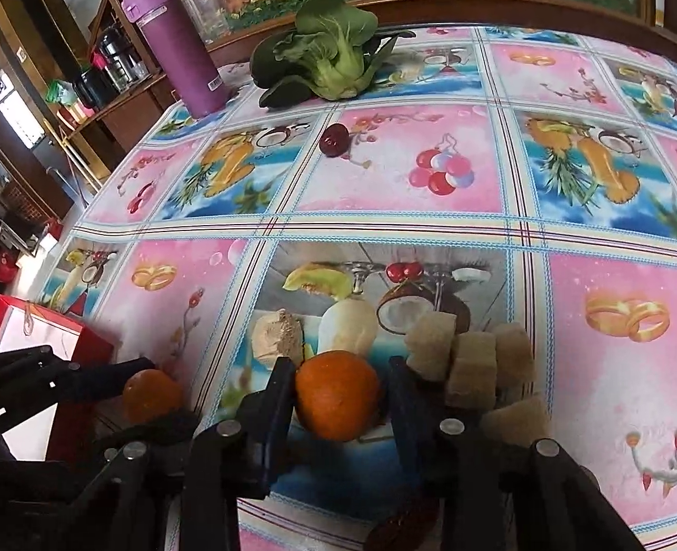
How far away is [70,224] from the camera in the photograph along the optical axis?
2.298m

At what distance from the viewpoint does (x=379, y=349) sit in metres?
0.134

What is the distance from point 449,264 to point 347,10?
262 millimetres

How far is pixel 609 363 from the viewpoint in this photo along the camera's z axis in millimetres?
97

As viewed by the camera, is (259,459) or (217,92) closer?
(259,459)

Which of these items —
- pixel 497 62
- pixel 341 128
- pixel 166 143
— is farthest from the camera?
pixel 166 143

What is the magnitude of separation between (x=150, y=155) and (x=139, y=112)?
3.741 ft

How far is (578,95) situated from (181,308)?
1.204ft

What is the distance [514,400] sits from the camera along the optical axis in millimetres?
104

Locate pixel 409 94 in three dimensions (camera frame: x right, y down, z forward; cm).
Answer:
(6.3, -16.1, 25.2)

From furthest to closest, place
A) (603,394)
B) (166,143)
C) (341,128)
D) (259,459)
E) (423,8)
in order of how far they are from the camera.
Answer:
(423,8), (166,143), (341,128), (603,394), (259,459)

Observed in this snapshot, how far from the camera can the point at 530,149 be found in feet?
0.577

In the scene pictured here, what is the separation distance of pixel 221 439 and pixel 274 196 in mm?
171

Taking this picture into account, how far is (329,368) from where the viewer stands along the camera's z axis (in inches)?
4.14

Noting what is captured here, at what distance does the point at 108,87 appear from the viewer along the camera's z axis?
109.0cm

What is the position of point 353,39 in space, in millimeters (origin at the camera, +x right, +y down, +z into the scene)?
(13, -213, 237)

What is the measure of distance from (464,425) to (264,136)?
0.278m

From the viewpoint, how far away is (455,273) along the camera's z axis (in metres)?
0.143

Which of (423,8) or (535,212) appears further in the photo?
(423,8)

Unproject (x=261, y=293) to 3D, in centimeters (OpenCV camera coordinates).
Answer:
(-4.1, 0.9, 16.9)

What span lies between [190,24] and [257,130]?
20.4 centimetres

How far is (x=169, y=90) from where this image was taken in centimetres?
107.4

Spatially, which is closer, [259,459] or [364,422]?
[259,459]
